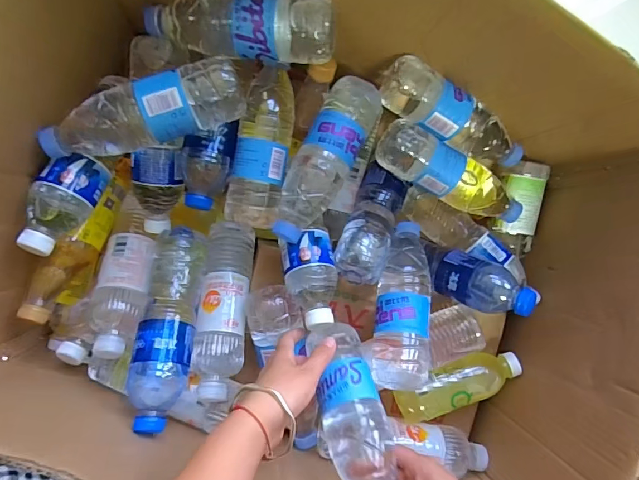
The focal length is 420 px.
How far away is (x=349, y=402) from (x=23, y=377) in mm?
361

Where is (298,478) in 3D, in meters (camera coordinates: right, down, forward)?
(-0.024, 0.266, 0.468)

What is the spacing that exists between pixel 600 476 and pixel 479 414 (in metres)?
0.184

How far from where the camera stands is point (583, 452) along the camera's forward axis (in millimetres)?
434

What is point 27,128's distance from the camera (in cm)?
42.1

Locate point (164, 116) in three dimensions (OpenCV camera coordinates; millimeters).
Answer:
(-156, -124, 420)

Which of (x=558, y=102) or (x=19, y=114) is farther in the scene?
(x=558, y=102)

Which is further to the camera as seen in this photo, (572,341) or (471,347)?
(471,347)

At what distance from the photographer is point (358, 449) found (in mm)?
409

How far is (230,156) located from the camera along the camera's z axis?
1.633 feet

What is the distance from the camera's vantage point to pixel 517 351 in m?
0.557

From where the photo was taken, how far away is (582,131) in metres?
0.475

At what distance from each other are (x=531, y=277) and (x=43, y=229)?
608 mm

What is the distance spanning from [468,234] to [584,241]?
135 millimetres

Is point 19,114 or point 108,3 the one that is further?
point 108,3

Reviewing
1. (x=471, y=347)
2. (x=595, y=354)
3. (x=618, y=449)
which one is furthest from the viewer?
(x=471, y=347)

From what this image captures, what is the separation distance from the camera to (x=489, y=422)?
0.571 m

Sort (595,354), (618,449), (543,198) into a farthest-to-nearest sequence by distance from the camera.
(543,198) > (595,354) > (618,449)

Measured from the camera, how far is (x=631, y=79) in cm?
38.2

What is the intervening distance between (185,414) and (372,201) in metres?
0.348

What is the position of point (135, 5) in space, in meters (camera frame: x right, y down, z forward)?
(-0.213, -0.270, 0.483)

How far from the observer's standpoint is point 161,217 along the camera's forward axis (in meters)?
0.527

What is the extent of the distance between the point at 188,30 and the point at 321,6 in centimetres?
16.0
